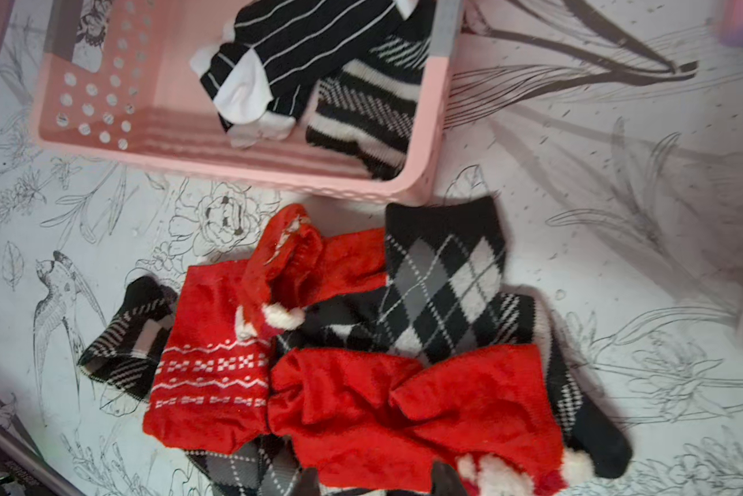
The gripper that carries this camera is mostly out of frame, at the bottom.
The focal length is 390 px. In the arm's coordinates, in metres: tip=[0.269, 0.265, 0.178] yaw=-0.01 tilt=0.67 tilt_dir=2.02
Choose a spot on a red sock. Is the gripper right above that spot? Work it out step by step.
Red sock: pixel (408, 409)
Where the gripper would land: (453, 395)
Error right in the image: about -0.024 m
Error up in the image: about -0.007 m
Image right, in the arm's axes = (cos(yaw), sin(yaw)) = (cos(-0.01), sin(-0.01)) = (1.000, -0.010)
Image up, in the arm's axes = (-sin(yaw), cos(yaw)) = (0.010, 1.000)
Move = error right * image right + error up * image up = -0.024 * (1.000, -0.010) + (-0.007) * (0.010, 1.000) = (-0.024, -0.007) m
Target = tip + move = (0.269, 0.265) + (-0.024, -0.007) = (0.245, 0.258) m
Distance to move = sqrt((-0.024)^2 + (-0.007)^2) = 0.025 m
Lined up (within 0.02 m)? 0.025 >= 0.02, so no
